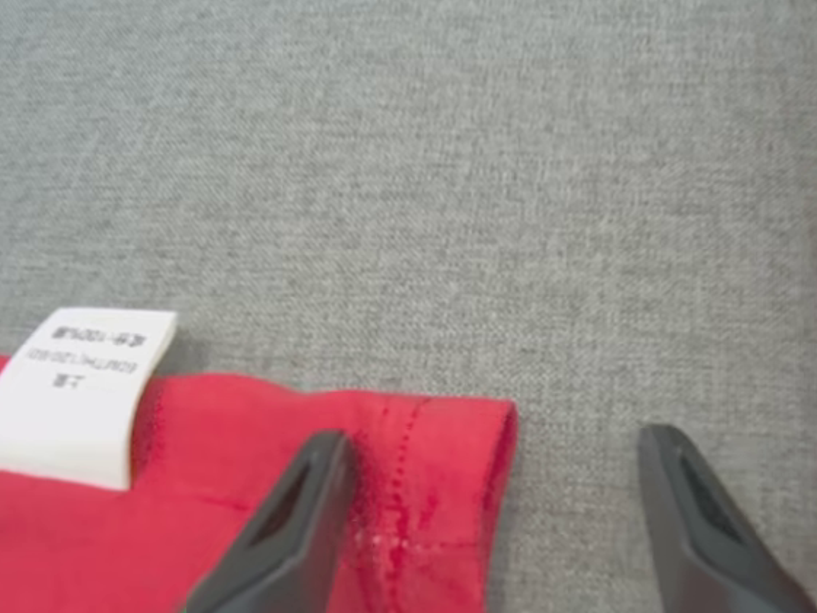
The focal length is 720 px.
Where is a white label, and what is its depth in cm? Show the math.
Location: (72, 395)
Edge pixels: (46, 477), (98, 307)
Span in the image = sqrt((98 - 46)^2 + (477 - 307)^2) = 178 px
Actual span ≈ 2.9 cm
Depth = focal length * actual span / span in the image = 720 * 2.9 / 178 = 11.7 cm
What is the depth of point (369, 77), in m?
0.142
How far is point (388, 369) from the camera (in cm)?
11.6
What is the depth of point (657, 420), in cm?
10.7
